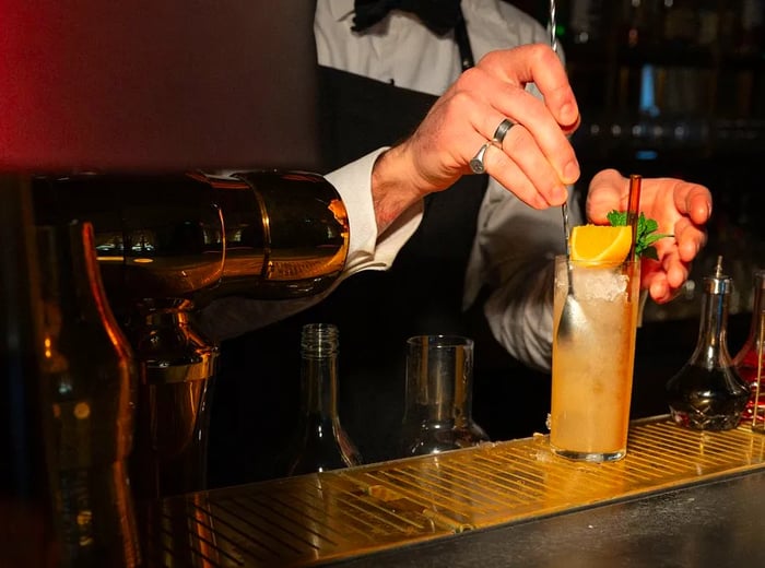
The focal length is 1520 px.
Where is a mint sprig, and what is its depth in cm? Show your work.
Pixel: (642, 233)
Endpoints: (611, 211), (658, 255)
Span in the image = √((658 − 611)² + (255 − 211)²) = 64 px
Real span ≈ 4.4 cm
Distance from the camera = focal length × real span / span in the image = 1520 × 4.4 / 64 = 104.5 cm
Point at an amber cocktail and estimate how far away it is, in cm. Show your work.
Pixel: (593, 359)
Endpoints: (587, 460), (602, 263)
Span in the image = √((602 − 587)² + (460 − 263)²) = 198 px
Real span ≈ 13.4 cm
Distance from the camera = focal length × real span / span in the image = 1520 × 13.4 / 198 = 102.9 cm
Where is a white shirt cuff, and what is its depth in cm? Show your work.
Pixel: (366, 221)
Endpoints: (354, 162), (385, 269)
Span in the image = √((385 − 354)² + (269 − 162)²) = 111 px
Real span ≈ 8.8 cm
Distance from the camera = focal length × real span / span in the image = 1520 × 8.8 / 111 = 120.5 cm
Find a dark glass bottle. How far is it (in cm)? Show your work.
Pixel: (710, 368)
Endpoints: (704, 429), (719, 259)
Span in the image = √((719 − 704)² + (429 − 259)²) = 171 px
Real span ≈ 12.4 cm
Distance from the camera = focal length × real span / span in the image = 1520 × 12.4 / 171 = 110.2 cm
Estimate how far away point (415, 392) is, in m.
1.063
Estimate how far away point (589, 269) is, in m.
1.028
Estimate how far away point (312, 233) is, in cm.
99.5
